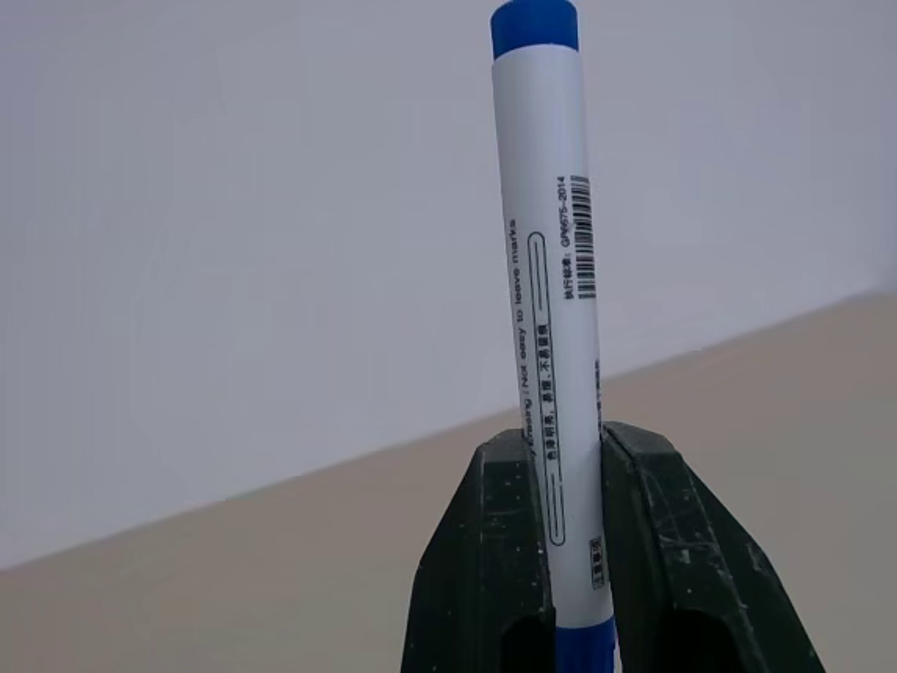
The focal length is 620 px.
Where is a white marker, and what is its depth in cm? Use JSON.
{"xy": [537, 61], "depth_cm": 8.4}
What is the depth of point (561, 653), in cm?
9.4
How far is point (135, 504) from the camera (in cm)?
55.3
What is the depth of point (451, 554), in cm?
6.8
